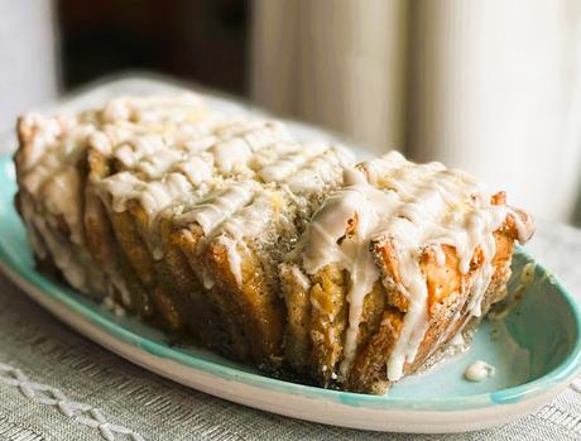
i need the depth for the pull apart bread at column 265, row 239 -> Its depth is about 60.5 cm.
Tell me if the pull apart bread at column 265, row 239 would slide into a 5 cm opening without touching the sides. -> no
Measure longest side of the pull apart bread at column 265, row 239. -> close to 21.0 cm
